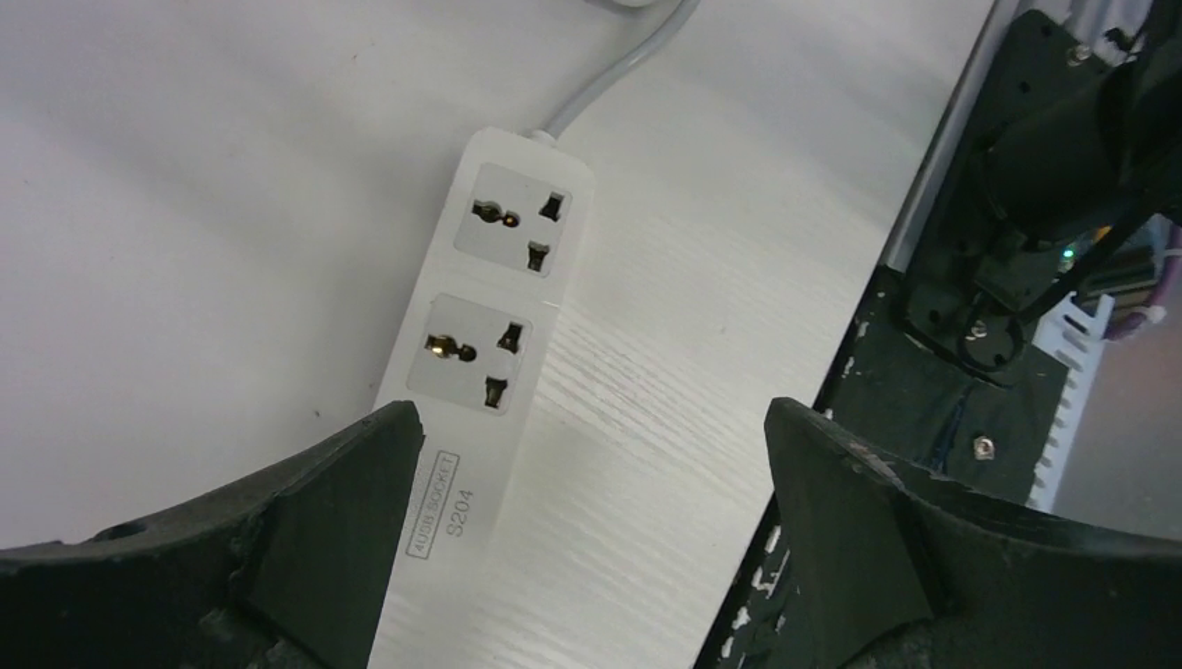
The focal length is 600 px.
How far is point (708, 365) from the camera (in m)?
0.253
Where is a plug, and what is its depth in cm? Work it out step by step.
Position in the image: (474, 342)
Opposite edges: (420, 339), (517, 369)
Size in pixels = sqrt((517 - 420)**2 + (369 - 339)**2) = 102 px
Physical size ~ 3.3 cm
Distance from the camera = focal length * physical size / size in pixels = 600 * 3.3 / 102 = 19.4 cm
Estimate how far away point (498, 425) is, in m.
0.199
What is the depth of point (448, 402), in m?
0.196
